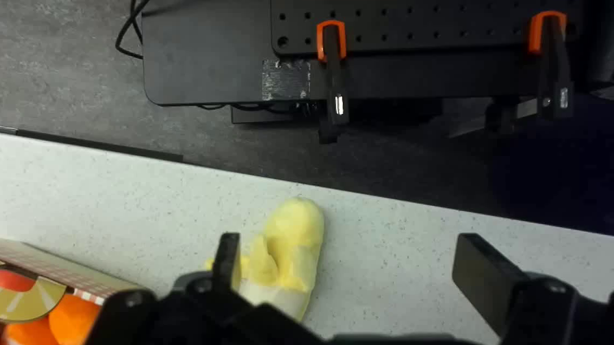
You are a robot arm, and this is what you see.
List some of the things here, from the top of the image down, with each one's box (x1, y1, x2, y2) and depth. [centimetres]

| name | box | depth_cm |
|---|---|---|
| black orange clamp | [528, 11, 574, 120] | 35.1 |
| black orange clamp | [316, 20, 349, 143] | 38.2 |
| yellow banana plush toy | [239, 198, 324, 321] | 33.1 |

